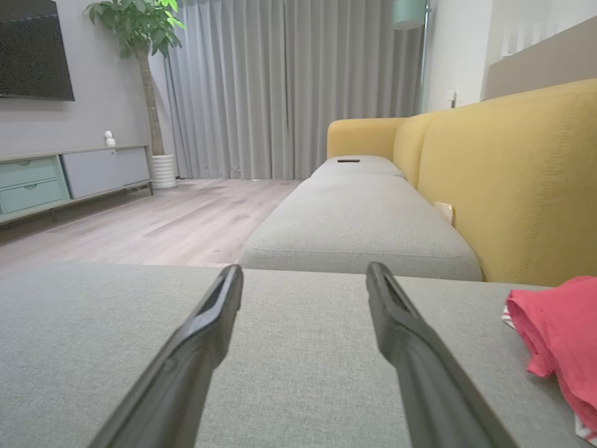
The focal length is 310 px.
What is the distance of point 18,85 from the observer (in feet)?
6.930

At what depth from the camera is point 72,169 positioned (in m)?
2.225

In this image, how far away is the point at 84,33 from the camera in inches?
107.77

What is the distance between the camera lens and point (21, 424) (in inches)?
8.78

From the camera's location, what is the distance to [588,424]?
191mm

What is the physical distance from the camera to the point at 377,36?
134.76 inches

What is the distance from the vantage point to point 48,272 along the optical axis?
529 millimetres

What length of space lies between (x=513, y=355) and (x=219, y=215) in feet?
7.294

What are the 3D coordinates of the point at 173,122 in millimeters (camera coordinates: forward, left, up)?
(4117, 1637, 1330)

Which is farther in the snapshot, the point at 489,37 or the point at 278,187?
the point at 278,187

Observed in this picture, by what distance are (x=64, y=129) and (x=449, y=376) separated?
10.826ft

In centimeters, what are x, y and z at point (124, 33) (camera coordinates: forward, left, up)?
(296.8, 164.6, 179.7)

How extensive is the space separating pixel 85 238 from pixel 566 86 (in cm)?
229.3

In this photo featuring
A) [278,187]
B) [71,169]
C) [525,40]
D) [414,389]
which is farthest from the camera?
[278,187]

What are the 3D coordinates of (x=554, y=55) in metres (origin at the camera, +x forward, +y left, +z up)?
(1.003, -0.840, 0.554)

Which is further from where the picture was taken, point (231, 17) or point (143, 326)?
point (231, 17)

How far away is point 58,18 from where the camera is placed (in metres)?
2.401

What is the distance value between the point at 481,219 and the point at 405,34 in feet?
11.125

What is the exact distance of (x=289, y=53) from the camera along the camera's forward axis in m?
3.631

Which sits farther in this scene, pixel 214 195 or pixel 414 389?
pixel 214 195

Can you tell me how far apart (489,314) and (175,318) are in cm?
37.1

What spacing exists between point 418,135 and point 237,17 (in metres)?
3.022

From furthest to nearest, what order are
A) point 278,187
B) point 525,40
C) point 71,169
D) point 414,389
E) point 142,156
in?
point 278,187, point 142,156, point 71,169, point 525,40, point 414,389
